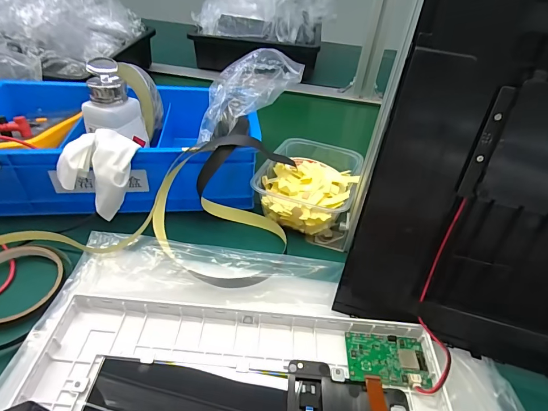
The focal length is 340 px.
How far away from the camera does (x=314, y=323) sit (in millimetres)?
294

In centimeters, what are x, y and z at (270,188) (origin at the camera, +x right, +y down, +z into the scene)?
(-0.5, -2.1, 41.6)

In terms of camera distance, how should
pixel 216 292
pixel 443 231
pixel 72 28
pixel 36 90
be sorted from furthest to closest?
pixel 72 28, pixel 36 90, pixel 216 292, pixel 443 231

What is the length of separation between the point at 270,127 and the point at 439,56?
0.781 meters

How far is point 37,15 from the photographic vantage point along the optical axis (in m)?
0.590

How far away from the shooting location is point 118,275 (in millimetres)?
318

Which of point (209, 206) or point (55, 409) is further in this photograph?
point (209, 206)

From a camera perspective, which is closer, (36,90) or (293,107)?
(36,90)

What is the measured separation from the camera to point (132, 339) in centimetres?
28.0

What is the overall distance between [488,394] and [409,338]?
0.067m

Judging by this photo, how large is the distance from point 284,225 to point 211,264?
0.343 feet

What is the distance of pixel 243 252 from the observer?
331 mm

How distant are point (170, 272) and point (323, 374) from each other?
0.162m

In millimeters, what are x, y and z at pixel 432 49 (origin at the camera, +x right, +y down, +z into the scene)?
(99, -98, 215)

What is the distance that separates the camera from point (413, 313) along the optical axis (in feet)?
0.952

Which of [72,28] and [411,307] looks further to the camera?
[72,28]

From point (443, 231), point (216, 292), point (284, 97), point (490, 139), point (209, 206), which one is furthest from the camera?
point (284, 97)

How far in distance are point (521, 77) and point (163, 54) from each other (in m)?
0.739

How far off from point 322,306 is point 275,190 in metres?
0.151

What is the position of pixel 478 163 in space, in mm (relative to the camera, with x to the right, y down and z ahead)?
(140, -29, 237)

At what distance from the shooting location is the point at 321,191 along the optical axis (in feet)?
1.315

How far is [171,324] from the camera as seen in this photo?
293 millimetres

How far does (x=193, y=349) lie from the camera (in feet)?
0.914
